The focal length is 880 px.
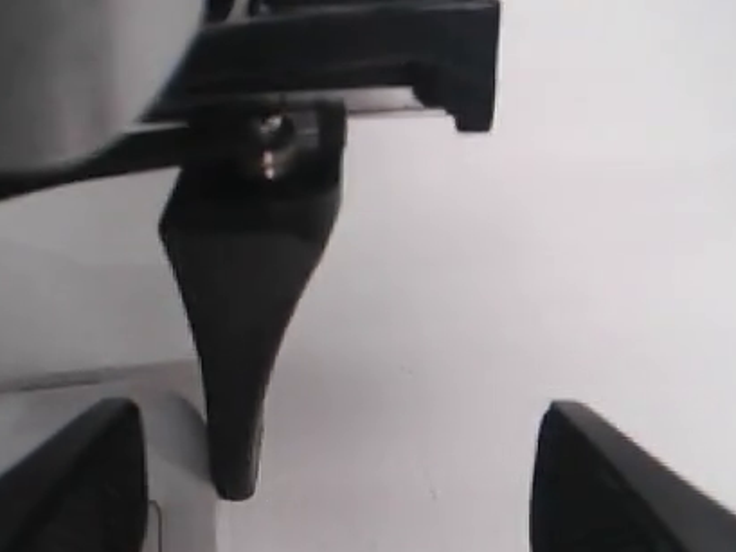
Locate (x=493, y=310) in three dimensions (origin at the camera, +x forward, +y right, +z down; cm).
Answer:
(21.3, 3.0, 0.8)

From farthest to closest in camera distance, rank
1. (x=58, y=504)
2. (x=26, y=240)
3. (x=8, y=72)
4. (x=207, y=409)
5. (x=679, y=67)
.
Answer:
(x=679, y=67), (x=26, y=240), (x=207, y=409), (x=58, y=504), (x=8, y=72)

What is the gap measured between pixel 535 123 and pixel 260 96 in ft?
0.418

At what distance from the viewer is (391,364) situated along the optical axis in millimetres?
205

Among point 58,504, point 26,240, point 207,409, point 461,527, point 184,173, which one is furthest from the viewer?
point 26,240

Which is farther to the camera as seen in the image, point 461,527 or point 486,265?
point 486,265

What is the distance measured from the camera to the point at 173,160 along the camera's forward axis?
0.118 metres

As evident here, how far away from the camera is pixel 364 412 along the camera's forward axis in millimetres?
200

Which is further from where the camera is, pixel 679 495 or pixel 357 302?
pixel 357 302

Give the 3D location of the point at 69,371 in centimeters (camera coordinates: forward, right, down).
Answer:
(20.1, -6.8, 2.2)

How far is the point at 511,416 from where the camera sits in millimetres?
203

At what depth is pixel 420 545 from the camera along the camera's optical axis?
7.46 inches

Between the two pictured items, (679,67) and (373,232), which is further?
(679,67)

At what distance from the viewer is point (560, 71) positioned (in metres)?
0.243

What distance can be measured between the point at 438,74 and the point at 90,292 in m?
0.117

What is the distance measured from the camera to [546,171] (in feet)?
0.753

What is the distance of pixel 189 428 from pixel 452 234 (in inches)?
3.34

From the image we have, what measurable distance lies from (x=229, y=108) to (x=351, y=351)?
0.095 meters

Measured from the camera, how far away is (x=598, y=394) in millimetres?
206

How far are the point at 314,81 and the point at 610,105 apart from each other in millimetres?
138

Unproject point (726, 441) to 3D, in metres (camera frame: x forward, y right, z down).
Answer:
(0.204, 0.080, 0.037)

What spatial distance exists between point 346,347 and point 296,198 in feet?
0.292

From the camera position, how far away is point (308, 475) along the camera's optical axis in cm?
19.4
